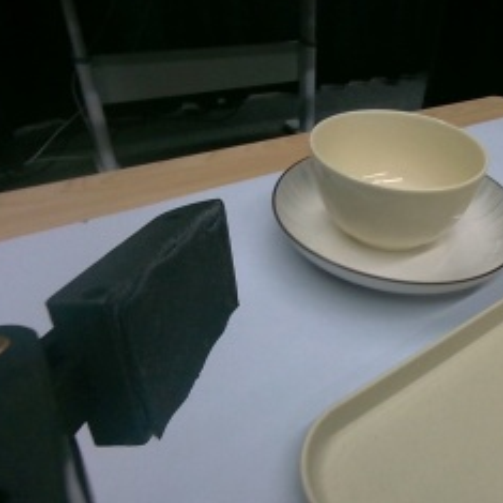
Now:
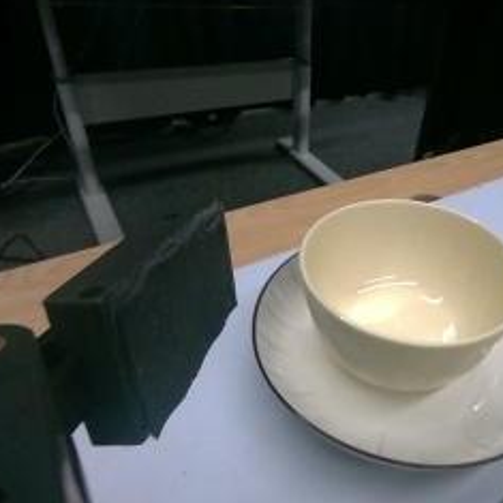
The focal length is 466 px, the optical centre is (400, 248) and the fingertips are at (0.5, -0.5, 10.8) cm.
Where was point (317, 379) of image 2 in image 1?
[327, 245]
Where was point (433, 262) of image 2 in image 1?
[419, 160]
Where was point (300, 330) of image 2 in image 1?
[312, 214]
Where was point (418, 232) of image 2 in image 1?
[405, 135]
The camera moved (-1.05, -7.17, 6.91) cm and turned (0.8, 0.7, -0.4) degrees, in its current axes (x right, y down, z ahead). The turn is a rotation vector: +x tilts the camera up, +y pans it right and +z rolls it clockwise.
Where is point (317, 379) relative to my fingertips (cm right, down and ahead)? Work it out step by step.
Same point in image 1: (327, 245)
Lens distortion: small
Corrected for the turn = (327, 245) rotated by (-0.8, -0.7, 0.4) degrees = (321, 251)
Parallax in y = 251 - 379 = -128 px
Pixels from centre = 251 - 248 = 3 px
Depth = (focal length * move down - pixels from centre * move ahead) / parallax = (466 * (-7.17) - 3 * 6.91) / (-128) = (-3341.22 - 20.73) / (-128) = -3361.95 / (-128) = 26.3 cm
Right of the camera = (x - centre x) * depth / focal length = (317 - 400) * 26.3 / 466 = -4.7 cm
Down from the camera = (y - centre y) * depth / focal length = (379 - 248) * 26.3 / 466 = 7.4 cm
Offset = (right, down, depth) - fingertips = (-4.7, 7.4, 26.3) - (0.5, -0.5, 10.8) = (-5.2, 7.9, 15.5) cm
Is that point where the fingertips would close? no
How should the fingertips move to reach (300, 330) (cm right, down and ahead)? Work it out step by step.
Same point in image 1: (312, 214)
Lens distortion: small
Corrected for the turn = (312, 214) rotated by (-0.8, -0.7, 0.4) degrees = (306, 220)
Parallax in y = 220 - 330 = -110 px
Pixels from centre = 220 - 248 = -28 px
Depth = (focal length * move down - pixels from centre * move ahead) / parallax = (466 * (-7.17) - (-28) * 6.91) / (-110) = (-3341.22 - (-193.48)) / (-110) = -3147.74 / (-110) = 28.6 cm
Right of the camera = (x - centre x) * depth / focal length = (300 - 400) * 28.6 / 466 = -6.1 cm
Down from the camera = (y - centre y) * depth / focal length = (330 - 248) * 28.6 / 466 = 5.0 cm
Offset = (right, down, depth) - fingertips = (-6.1, 5.0, 28.6) - (0.5, -0.5, 10.8) = (-6.6, 5.5, 17.8) cm
Is that point where the fingertips would close? no
